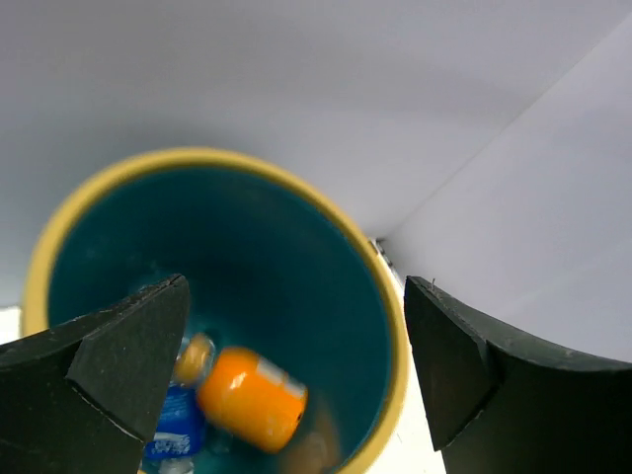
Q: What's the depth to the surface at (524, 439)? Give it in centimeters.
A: 6.7 centimeters
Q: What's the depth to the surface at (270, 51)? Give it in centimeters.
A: 30.4 centimeters
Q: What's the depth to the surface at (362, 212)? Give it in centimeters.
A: 67.4 centimeters
